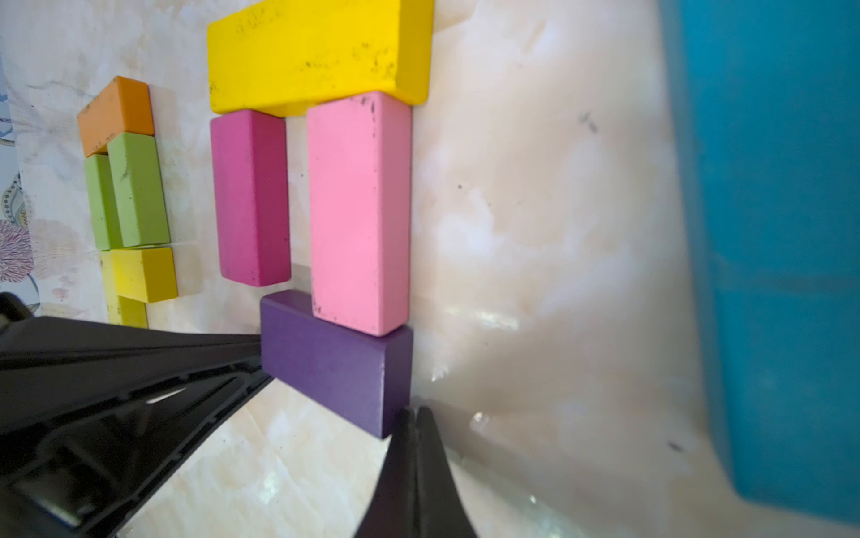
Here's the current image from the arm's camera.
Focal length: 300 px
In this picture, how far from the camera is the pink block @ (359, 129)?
~3.2 inches

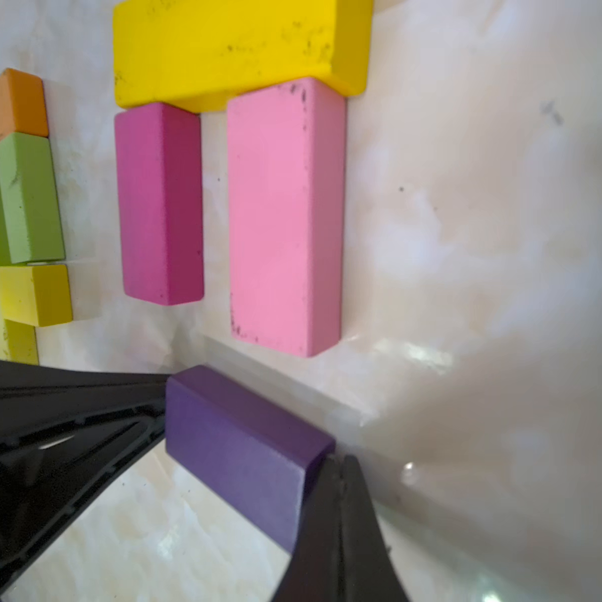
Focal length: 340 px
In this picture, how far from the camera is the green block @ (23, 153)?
~6.7 inches

